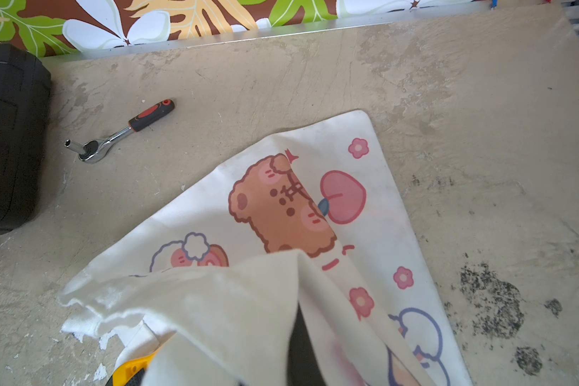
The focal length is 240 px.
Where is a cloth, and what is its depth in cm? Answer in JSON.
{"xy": [305, 193], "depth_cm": 22.1}
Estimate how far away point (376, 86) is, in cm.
31.1
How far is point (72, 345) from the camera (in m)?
0.266
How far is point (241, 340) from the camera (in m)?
0.093
